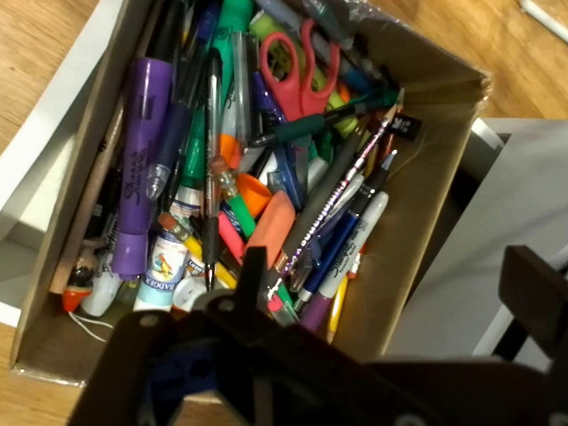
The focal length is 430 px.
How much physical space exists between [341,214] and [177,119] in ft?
0.43

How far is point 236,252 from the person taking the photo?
0.904 ft

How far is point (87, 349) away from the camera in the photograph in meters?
0.24

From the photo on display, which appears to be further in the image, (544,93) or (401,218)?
(544,93)

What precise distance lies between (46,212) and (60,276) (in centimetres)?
17.4

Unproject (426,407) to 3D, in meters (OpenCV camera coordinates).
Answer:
(0.024, 0.033, 0.073)

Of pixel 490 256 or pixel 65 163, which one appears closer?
pixel 490 256

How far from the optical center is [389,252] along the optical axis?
29.0cm

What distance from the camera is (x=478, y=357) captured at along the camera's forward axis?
0.29 meters

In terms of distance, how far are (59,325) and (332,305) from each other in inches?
6.88

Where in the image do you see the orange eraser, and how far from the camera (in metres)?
(274,221), 0.273 metres

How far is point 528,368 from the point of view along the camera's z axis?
0.303ft

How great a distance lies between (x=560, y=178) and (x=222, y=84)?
0.24m

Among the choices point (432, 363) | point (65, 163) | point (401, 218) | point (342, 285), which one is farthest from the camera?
point (65, 163)

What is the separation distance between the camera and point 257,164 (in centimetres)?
28.5

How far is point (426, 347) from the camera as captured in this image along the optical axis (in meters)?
0.33

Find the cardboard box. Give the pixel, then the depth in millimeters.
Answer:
(430, 171), 277 millimeters

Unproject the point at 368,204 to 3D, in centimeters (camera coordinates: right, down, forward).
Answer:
(5.9, -0.6, 30.1)

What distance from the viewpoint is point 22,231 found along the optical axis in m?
0.38
